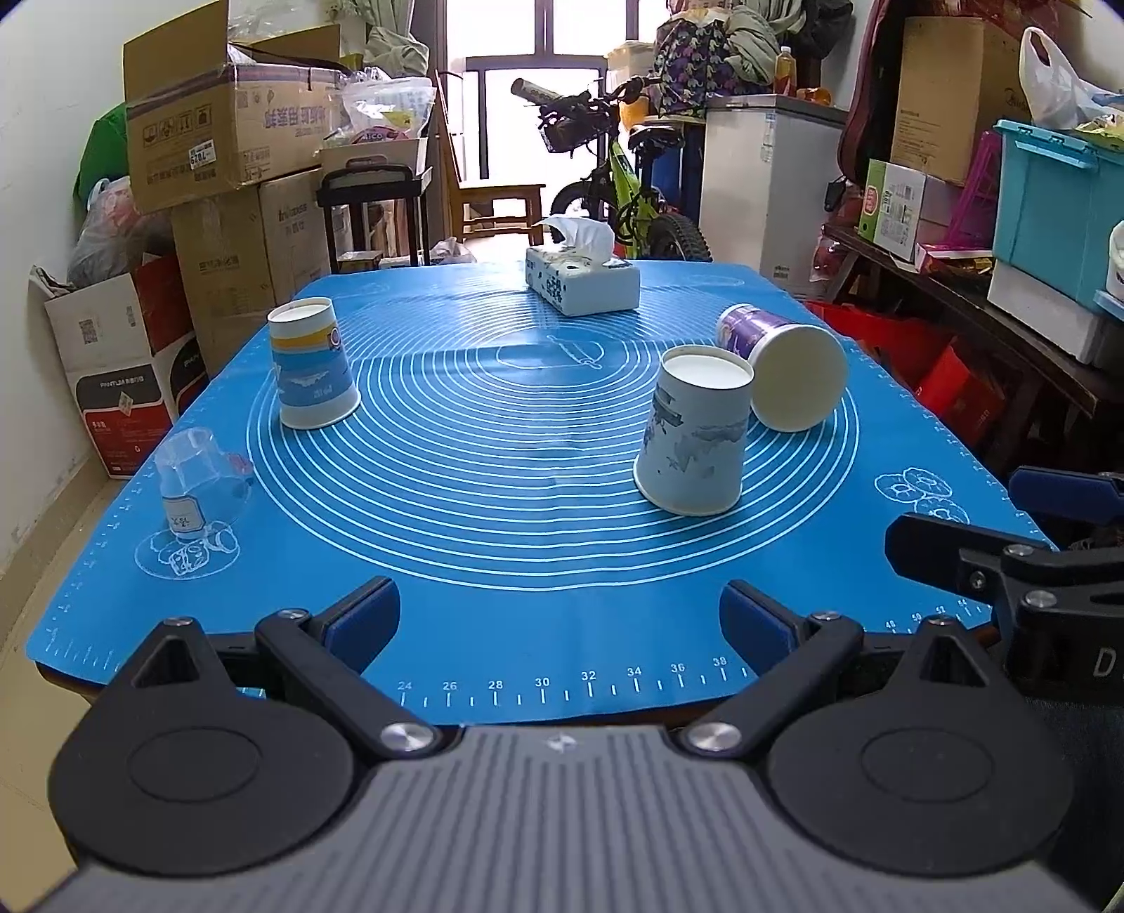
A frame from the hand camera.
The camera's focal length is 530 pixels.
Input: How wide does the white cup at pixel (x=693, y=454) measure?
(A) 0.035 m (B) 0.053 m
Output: B
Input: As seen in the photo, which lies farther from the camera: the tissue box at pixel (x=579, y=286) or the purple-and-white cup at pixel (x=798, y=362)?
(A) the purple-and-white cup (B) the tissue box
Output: B
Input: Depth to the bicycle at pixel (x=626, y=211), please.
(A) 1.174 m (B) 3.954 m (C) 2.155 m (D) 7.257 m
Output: A
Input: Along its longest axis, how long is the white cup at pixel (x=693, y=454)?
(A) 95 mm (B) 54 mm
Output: A
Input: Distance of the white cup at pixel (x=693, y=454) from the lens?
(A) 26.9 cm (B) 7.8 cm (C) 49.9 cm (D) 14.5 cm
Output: A
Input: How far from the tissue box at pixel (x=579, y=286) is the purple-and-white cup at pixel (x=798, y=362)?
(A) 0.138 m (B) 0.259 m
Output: B
